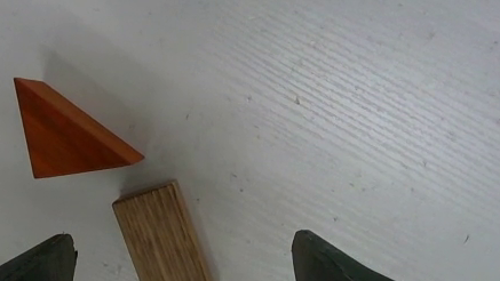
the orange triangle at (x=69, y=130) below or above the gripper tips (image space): above
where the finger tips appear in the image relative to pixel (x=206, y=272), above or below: above
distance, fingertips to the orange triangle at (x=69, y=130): 69 millimeters
